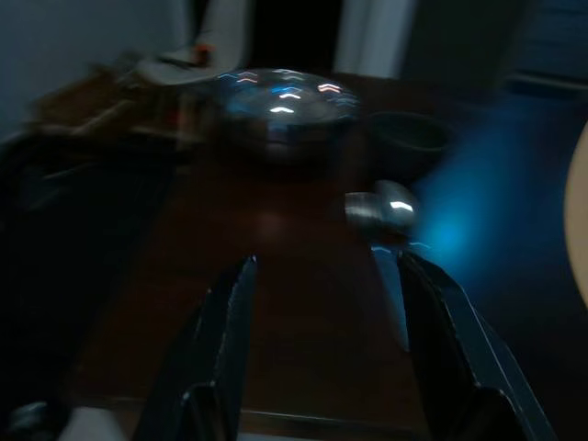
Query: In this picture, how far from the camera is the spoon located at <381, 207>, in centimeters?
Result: 36cm
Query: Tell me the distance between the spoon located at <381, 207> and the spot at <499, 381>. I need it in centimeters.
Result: 30cm
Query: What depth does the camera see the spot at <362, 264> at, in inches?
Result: 12in
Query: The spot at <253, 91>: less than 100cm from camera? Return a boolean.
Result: true
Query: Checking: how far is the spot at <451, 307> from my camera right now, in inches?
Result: 3in
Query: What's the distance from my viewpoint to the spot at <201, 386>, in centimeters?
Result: 6cm
